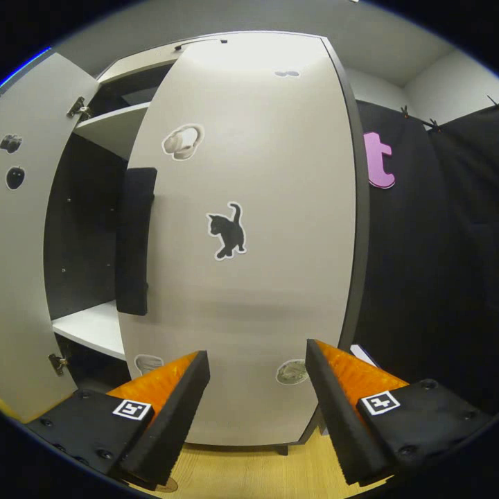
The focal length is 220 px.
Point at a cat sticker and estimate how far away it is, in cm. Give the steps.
Pixel: (226, 227)
Edges: (209, 234), (243, 228)
Apparent size = sqrt((243 - 209)**2 + (234 - 228)**2) = 35 px
True size ~ 3.6 cm
Distance from the camera = focal length * true size / apparent size = 220 * 3.6 / 35 = 22.6 cm
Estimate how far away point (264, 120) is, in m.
0.22
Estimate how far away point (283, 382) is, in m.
0.23
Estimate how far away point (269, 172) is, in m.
0.22
